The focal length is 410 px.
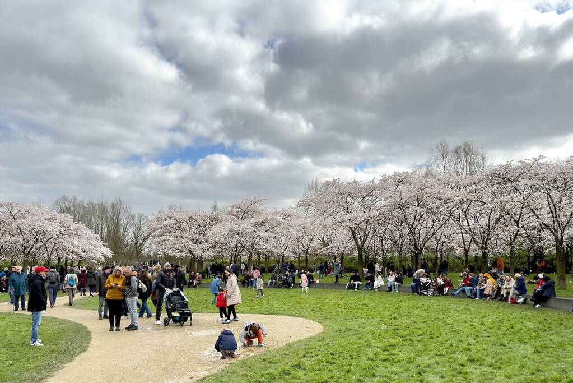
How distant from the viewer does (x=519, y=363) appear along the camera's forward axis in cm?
694

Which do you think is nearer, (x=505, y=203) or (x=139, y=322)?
(x=139, y=322)

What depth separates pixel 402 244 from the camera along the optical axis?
102 ft

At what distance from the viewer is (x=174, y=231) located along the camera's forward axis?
40438 mm

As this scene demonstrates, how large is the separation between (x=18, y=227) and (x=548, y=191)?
3747 cm

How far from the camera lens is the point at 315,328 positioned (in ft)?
34.6

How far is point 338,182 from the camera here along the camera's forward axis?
30.0 meters

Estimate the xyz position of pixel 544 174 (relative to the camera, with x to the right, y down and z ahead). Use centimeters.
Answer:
(1237, -83, 1955)

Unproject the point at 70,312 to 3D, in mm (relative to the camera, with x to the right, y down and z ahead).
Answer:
(-7836, 4385, 14789)

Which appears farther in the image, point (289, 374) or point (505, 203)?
point (505, 203)

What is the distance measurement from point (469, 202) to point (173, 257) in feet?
164

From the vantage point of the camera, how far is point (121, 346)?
8680mm

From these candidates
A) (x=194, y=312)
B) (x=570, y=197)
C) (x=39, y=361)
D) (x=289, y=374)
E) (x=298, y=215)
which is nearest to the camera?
(x=289, y=374)

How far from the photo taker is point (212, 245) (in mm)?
39719

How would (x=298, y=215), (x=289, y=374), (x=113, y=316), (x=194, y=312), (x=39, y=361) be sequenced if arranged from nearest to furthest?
1. (x=289, y=374)
2. (x=39, y=361)
3. (x=113, y=316)
4. (x=194, y=312)
5. (x=298, y=215)

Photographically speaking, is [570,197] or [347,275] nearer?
[570,197]

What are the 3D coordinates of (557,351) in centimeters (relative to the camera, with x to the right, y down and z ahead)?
(504, 297, 760)

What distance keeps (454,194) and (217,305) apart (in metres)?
18.1

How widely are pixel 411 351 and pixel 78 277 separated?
73.6 feet

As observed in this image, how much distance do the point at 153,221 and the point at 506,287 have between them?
34336 mm

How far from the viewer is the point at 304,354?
7.62 metres

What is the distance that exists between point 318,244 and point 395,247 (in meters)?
16.5

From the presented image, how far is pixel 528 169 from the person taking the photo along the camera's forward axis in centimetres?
2092
